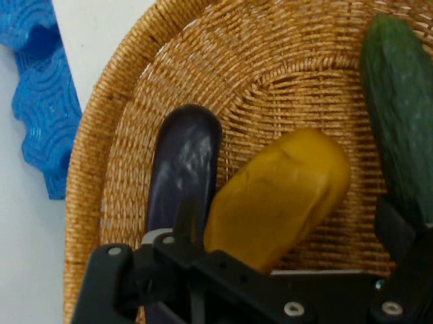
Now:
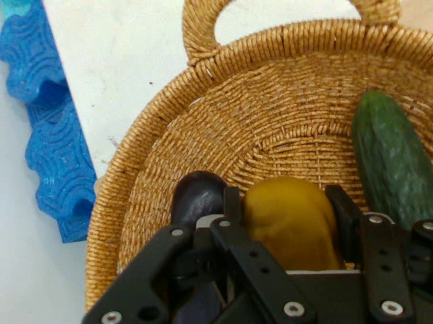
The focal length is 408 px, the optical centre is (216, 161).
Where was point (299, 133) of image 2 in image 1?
[302, 67]
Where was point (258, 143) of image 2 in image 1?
[257, 78]
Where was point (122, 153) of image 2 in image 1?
[109, 75]
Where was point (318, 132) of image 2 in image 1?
[324, 66]
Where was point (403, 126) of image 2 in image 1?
[416, 49]
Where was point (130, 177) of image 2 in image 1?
[117, 106]
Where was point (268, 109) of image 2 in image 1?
[270, 39]
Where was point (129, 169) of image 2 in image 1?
[116, 95]
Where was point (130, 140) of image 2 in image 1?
[118, 61]
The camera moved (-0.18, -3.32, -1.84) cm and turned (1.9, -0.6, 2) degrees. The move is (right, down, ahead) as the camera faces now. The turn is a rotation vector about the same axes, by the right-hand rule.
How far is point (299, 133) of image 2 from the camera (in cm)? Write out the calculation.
Same point in image 1: (302, 67)
Lens distortion: small
With the camera's turn undone = (302, 67) rotated by (-1.9, 0.6, -2) degrees = (303, 78)
Parallax in y = 78 - 133 = -55 px
Pixels from centre = 78 - 161 = -83 px
Depth = (focal length × move down - pixels from centre × move ahead) / parallax = (408 × (-3.32) - (-83) × (-1.84)) / (-55) = (-1354.56 - 152.72) / (-55) = -1507.28 / (-55) = 27.4 cm
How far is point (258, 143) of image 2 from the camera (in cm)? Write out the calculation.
Same point in image 1: (257, 78)
Lens distortion: small
With the camera's turn undone = (257, 78) rotated by (-1.9, 0.6, -2) degrees = (258, 90)
Parallax in y = 90 - 143 = -53 px
Pixels from centre = 90 - 161 = -71 px
Depth = (focal length × move down - pixels from centre × move ahead) / parallax = (408 × (-3.32) - (-71) × (-1.84)) / (-53) = (-1354.56 - 130.64) / (-53) = -1485.2 / (-53) = 28.0 cm
